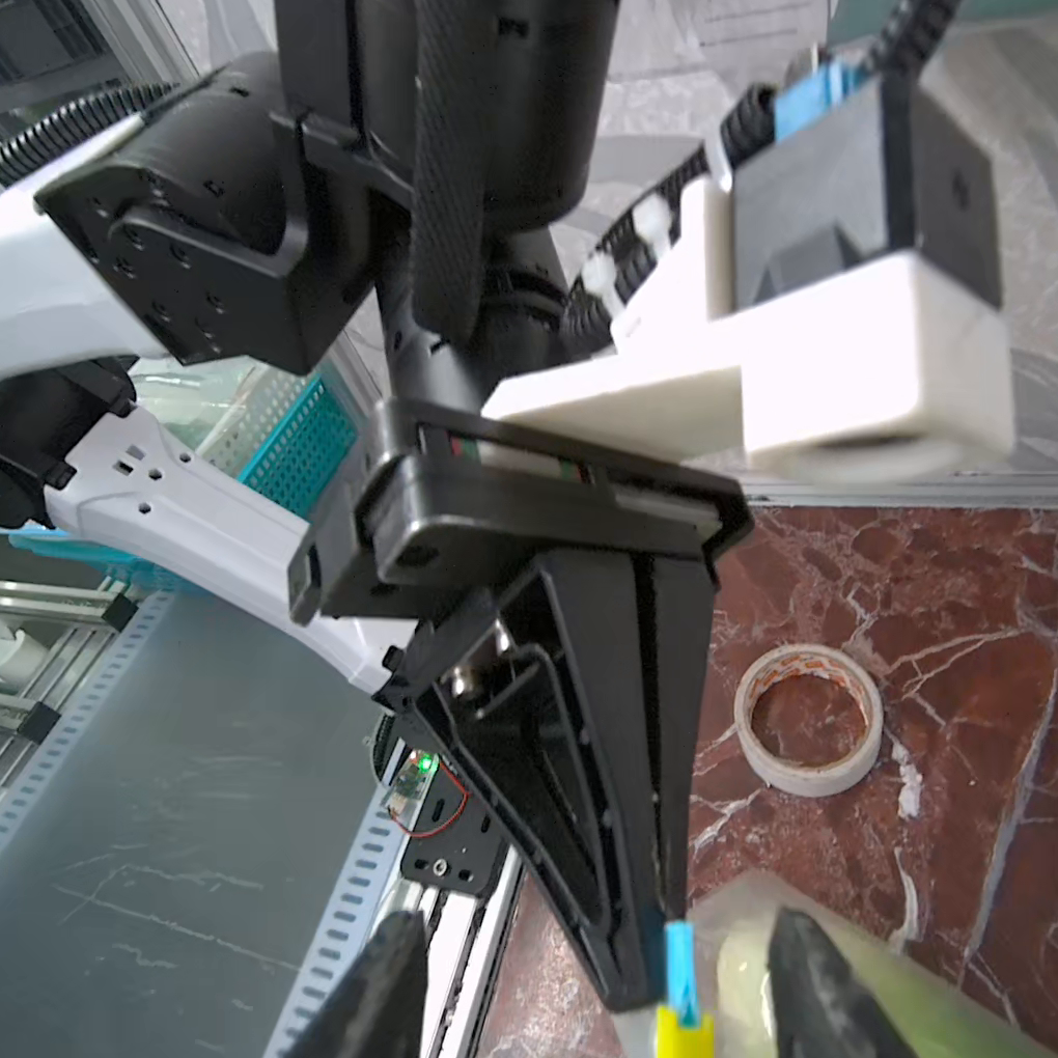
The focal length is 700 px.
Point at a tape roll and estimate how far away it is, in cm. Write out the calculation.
Pixel: (797, 660)
Opposite edges: (808, 644), (808, 796)
Apparent size = 796 - 644 = 152 px
True size ~ 9.7 cm
Distance from the camera = focal length * true size / apparent size = 700 * 9.7 / 152 = 44.7 cm
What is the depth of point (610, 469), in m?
0.152
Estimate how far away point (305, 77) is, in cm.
16.1
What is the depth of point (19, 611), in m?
0.775
